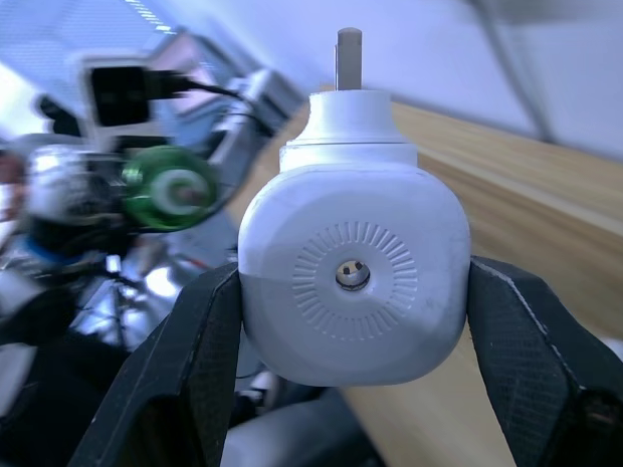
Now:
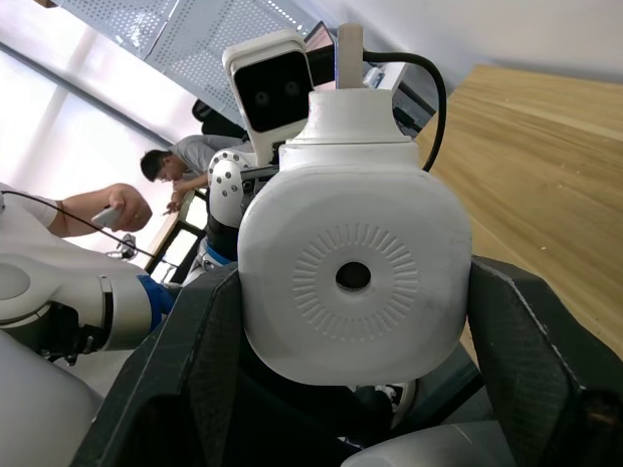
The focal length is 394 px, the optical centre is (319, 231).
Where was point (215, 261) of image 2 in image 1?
[28, 250]
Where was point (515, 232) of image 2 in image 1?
hidden
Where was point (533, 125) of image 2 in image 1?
hidden
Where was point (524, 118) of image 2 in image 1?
hidden
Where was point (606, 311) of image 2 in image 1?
hidden
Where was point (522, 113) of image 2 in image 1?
hidden
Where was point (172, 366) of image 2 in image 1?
on the gripper
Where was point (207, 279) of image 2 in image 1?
on the gripper
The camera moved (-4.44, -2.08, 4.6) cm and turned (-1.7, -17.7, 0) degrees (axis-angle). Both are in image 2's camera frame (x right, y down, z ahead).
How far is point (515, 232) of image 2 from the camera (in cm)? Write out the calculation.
Match in image 1: hidden, so can't triangulate
Depth by eye ~ 42.8 cm
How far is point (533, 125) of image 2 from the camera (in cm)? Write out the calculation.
Match in image 1: hidden, so can't triangulate
Depth by eye ~ 49.0 cm
